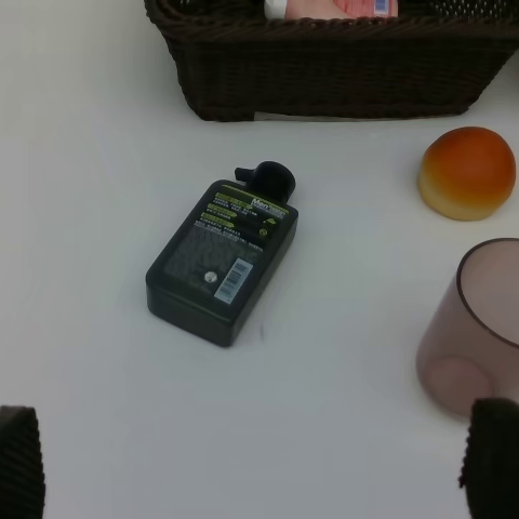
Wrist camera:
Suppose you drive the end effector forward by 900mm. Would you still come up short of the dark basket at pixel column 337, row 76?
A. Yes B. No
B. No
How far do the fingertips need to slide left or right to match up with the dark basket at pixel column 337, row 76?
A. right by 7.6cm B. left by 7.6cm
A. right by 7.6cm
